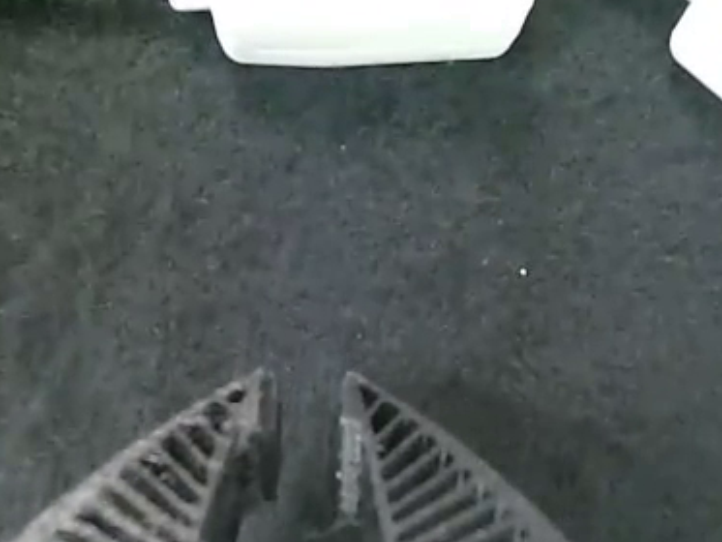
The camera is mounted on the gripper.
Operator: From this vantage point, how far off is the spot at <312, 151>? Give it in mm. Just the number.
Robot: 143
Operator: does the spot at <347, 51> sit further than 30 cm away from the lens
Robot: No.
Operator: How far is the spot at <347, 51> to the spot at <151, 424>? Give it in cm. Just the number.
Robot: 6.7
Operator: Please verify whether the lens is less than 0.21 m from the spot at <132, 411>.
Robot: Yes.
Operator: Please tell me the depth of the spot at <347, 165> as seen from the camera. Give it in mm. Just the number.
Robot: 143
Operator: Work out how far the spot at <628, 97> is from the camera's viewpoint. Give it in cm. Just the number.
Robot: 14.6
